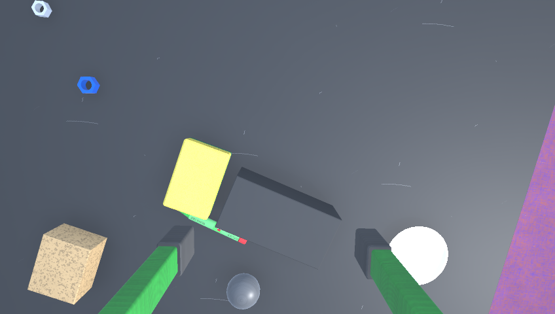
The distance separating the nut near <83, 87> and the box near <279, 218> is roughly 28.5 cm.
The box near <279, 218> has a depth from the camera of 35.9 cm.
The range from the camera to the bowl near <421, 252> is 42.6 cm.
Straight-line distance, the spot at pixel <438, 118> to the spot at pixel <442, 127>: 1.3 cm.
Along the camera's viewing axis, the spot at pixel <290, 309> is 43.9 cm out.
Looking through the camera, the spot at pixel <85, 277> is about 39.6 cm away.
